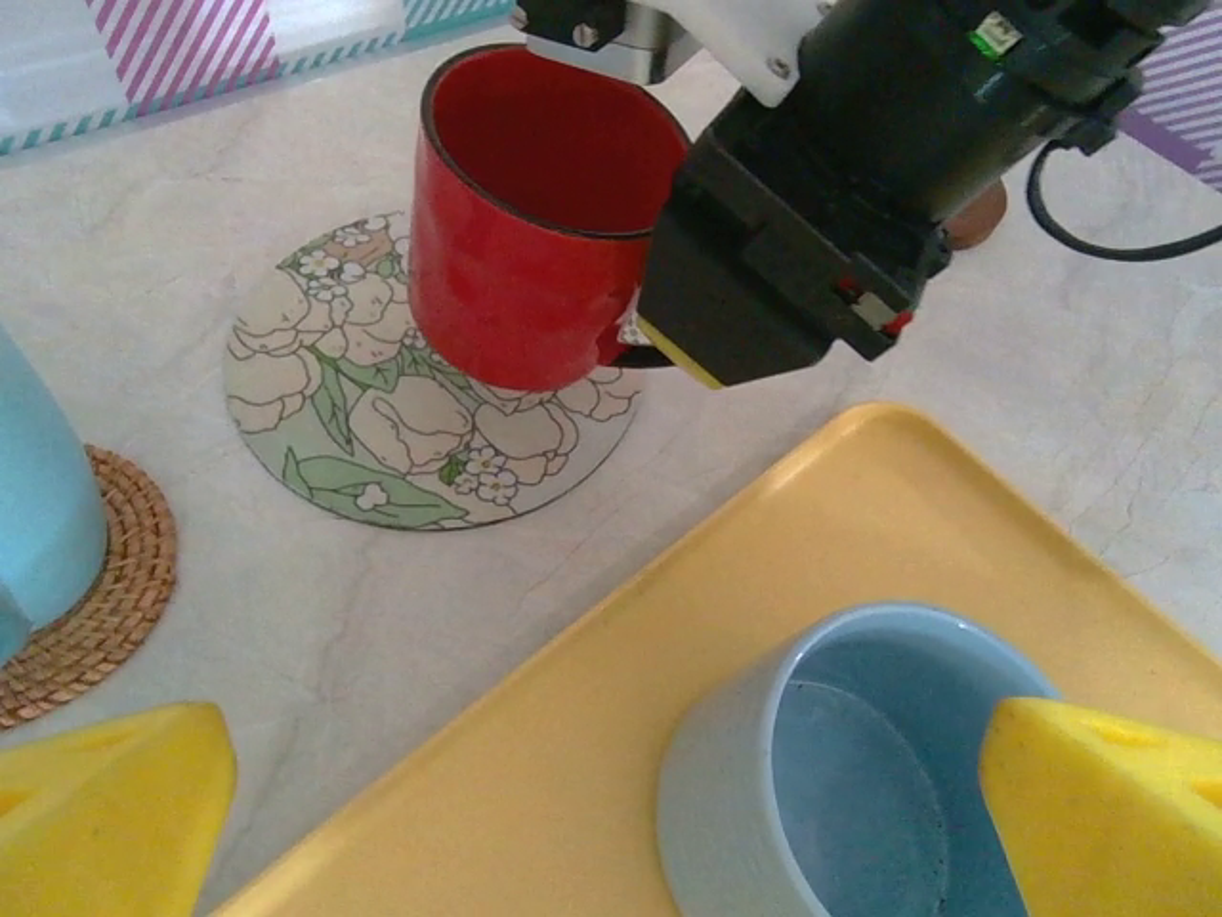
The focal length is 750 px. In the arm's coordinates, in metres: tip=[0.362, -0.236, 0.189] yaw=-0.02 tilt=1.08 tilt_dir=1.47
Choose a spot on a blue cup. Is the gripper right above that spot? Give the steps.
Blue cup: at (821, 788)
Where the gripper would land: (523, 890)
Offset right in the picture ~ 0.097 m
Offset up in the picture ~ 0.031 m
Picture right, in the arm's axes = (cos(yaw), sin(yaw)) = (cos(-0.02), sin(-0.02)) = (1.000, -0.020)
Picture up, in the arm's axes = (-sin(yaw), cos(yaw)) = (0.020, 1.000)
Move = offset right * picture right + offset up * picture up = 0.097 * (1.000, -0.020) + 0.031 * (0.020, 1.000) = (0.098, 0.029) m
New position = tip + move = (0.362, -0.236) + (0.098, 0.029) = (0.460, -0.207) m
Distance to move = sqrt(0.098**2 + 0.029**2) = 0.102 m
Lined up (within 0.02 m)? 0.102 >= 0.02, so no
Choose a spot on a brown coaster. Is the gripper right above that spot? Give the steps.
Brown coaster: at (69, 658)
Where the gripper would land: (523, 890)
Offset right in the picture ~ -0.150 m
Offset up in the picture ~ 0.063 m
Picture right, in the arm's axes = (cos(yaw), sin(yaw)) = (cos(-0.02), sin(-0.02)) = (1.000, -0.020)
Picture up, in the arm's axes = (-sin(yaw), cos(yaw)) = (0.020, 1.000)
Move = offset right * picture right + offset up * picture up = -0.150 * (1.000, -0.020) + 0.063 * (0.020, 1.000) = (-0.149, 0.066) m
New position = tip + move = (0.362, -0.236) + (-0.149, 0.066) = (0.213, -0.170) m
Distance to move = sqrt((-0.149)**2 + 0.066**2) = 0.163 m
Lined up (within 0.02 m)? 0.163 >= 0.02, so no
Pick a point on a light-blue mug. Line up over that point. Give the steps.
Light-blue mug: at (52, 514)
Where the gripper would land: (523, 890)
Offset right in the picture ~ -0.141 m
Offset up in the picture ~ 0.085 m
Picture right, in the arm's axes = (cos(yaw), sin(yaw)) = (cos(-0.02), sin(-0.02)) = (1.000, -0.020)
Picture up, in the arm's axes = (-sin(yaw), cos(yaw)) = (0.020, 1.000)
Move = offset right * picture right + offset up * picture up = -0.141 * (1.000, -0.020) + 0.085 * (0.020, 1.000) = (-0.139, 0.088) m
New position = tip + move = (0.362, -0.236) + (-0.139, 0.088) = (0.223, -0.148) m
Distance to move = sqrt((-0.139)**2 + 0.088**2) = 0.165 m
Already lined up (within 0.02 m)? 0.165 >= 0.02, so no
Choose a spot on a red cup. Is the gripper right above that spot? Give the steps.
Red cup: at (548, 161)
Where the gripper would land: (523, 890)
Offset right in the picture ~ -0.009 m (measured in the arm's xy plane; from this camera angle, the point appears right of the landing spot)
Offset up in the picture ~ 0.220 m
Picture right, in the arm's axes = (cos(yaw), sin(yaw)) = (cos(-0.02), sin(-0.02)) = (1.000, -0.020)
Picture up, in the arm's axes = (-sin(yaw), cos(yaw)) = (0.020, 1.000)
Move = offset right * picture right + offset up * picture up = -0.009 * (1.000, -0.020) + 0.220 * (0.020, 1.000) = (-0.005, 0.220) m
New position = tip + move = (0.362, -0.236) + (-0.005, 0.220) = (0.357, -0.016) m
Distance to move = sqrt((-0.005)**2 + 0.220**2) = 0.220 m
Lined up (within 0.02 m)? 0.220 >= 0.02, so no
